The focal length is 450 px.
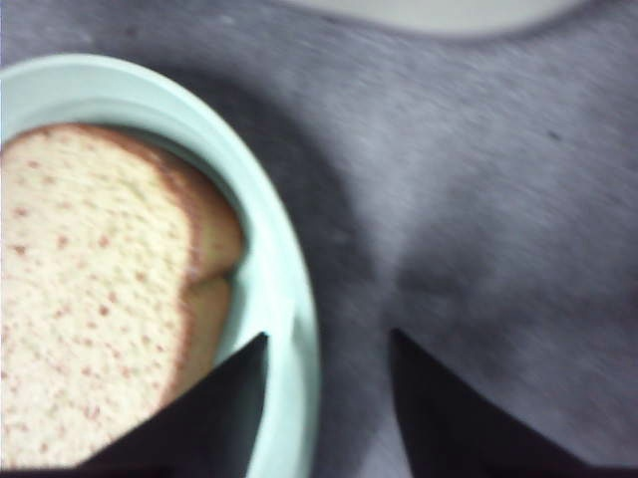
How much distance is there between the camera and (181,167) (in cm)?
13.9

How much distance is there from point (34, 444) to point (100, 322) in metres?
0.047

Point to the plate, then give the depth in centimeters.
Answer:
(284, 289), 13.5 centimeters

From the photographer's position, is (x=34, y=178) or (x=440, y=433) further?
(x=34, y=178)

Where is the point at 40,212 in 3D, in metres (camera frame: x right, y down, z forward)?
(-0.096, -0.008, 0.151)

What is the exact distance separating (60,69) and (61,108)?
0.049 ft

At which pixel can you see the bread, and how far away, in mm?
[91, 289], 142 mm

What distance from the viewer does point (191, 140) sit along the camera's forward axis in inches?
5.81

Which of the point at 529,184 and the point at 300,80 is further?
the point at 300,80

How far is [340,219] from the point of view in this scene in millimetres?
140

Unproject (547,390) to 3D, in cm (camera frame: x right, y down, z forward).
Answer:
(5.8, 4.1, 11.9)

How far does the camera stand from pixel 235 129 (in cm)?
15.5

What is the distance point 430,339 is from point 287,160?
0.234 feet

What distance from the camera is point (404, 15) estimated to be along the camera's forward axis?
115 mm

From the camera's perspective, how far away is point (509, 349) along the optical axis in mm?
122

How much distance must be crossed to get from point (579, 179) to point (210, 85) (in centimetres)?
12.1

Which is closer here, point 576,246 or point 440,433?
point 440,433

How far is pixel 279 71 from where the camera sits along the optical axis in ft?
0.496

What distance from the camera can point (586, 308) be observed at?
118 mm
